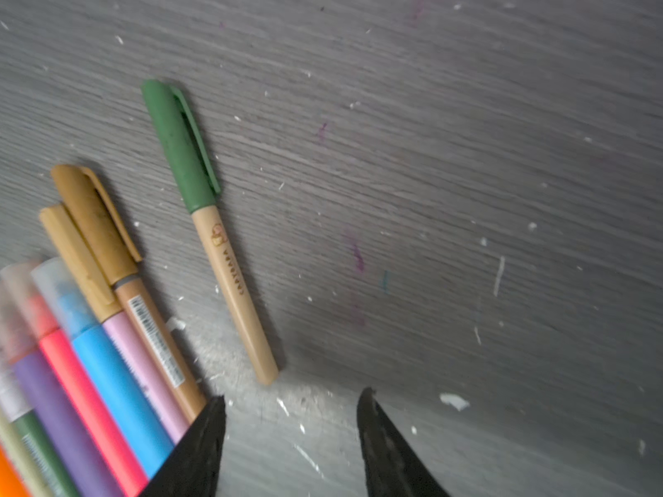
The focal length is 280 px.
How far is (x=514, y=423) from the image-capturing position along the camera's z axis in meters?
0.138

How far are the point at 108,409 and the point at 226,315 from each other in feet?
0.216

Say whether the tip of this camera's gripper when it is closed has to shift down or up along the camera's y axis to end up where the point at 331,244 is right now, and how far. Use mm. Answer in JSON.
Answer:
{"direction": "up", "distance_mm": 53}

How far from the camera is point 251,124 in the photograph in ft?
0.420

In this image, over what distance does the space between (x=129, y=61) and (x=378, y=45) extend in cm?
11.8

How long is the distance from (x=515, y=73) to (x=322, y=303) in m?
0.128

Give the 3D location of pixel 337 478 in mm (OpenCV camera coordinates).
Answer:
(2, 103, 133)

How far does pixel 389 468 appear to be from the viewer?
0.074 meters

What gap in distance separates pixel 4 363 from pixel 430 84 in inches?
9.19

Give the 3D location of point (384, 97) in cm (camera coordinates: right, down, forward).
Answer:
(2.3, -6.4, 13.1)

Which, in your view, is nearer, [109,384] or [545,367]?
[109,384]

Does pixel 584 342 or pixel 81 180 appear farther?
pixel 584 342

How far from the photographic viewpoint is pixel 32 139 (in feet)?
0.397

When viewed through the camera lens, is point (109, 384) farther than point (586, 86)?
No

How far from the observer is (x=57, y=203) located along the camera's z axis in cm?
11.4

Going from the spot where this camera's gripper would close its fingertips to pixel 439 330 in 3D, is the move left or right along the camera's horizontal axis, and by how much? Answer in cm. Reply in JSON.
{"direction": "right", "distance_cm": 6.2}

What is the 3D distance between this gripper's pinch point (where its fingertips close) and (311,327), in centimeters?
4.2

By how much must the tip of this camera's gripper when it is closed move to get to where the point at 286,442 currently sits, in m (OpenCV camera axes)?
(-0.008, 0.036, 0.039)

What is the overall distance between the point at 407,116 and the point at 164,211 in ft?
0.399

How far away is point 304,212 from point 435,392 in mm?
99

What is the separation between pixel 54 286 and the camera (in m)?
0.112

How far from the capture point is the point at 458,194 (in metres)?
0.134

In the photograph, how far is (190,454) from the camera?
6.3 centimetres

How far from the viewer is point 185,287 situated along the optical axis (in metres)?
0.128

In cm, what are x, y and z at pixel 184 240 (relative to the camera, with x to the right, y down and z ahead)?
(-7.2, -0.4, 12.7)
